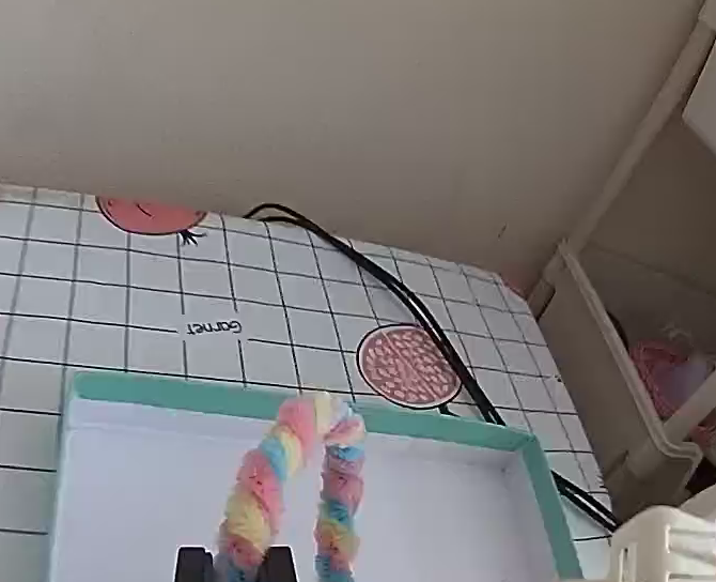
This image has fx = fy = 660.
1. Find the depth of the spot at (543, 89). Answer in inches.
18.7 inches, roughly.
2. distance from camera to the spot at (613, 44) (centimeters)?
It's about 45.3 centimeters away.
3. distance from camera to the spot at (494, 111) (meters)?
I'd say 0.485 meters.
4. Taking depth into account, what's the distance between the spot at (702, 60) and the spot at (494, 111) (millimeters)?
I get 177 millimeters.
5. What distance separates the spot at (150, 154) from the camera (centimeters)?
Roughly 45.0 centimeters from the viewpoint.
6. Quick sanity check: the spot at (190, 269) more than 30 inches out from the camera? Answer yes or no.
No
